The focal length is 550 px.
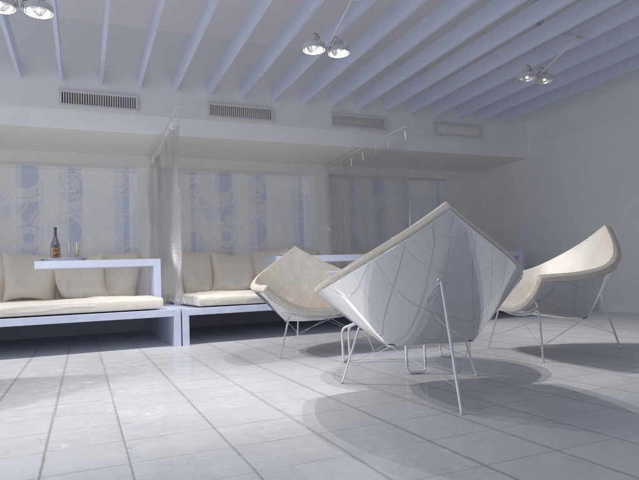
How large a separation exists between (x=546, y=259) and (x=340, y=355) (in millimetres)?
4574

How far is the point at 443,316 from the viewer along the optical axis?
220cm

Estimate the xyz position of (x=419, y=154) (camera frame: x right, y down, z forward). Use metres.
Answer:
(1.24, -1.07, 6.90)

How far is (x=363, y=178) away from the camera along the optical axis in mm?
6304

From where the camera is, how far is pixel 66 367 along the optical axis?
138 inches

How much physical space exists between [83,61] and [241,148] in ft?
5.93

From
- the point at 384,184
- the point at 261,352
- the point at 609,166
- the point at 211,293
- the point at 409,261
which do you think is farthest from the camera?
the point at 609,166

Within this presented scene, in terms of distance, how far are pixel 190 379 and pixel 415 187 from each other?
5.81 metres

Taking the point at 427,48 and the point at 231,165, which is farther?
the point at 231,165

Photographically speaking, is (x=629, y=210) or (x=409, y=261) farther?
(x=629, y=210)

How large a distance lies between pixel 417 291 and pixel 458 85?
4259mm

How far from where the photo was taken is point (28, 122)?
5.08m

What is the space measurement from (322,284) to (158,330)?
11.7 ft

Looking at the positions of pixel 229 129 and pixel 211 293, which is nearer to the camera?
pixel 211 293

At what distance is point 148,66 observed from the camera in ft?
18.2

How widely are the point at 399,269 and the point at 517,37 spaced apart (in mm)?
5051

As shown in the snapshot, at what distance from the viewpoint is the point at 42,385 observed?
2.89 m

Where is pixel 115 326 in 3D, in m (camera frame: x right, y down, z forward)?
(-2.27, 0.96, 6.17)

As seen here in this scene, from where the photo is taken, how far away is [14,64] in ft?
15.8

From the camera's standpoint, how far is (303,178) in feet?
24.3

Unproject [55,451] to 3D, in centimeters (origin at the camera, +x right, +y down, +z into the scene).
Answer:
(-81, 65, 169)

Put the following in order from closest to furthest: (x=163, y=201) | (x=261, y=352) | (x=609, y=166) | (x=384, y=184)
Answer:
(x=261, y=352)
(x=163, y=201)
(x=384, y=184)
(x=609, y=166)

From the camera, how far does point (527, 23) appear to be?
14.6 feet
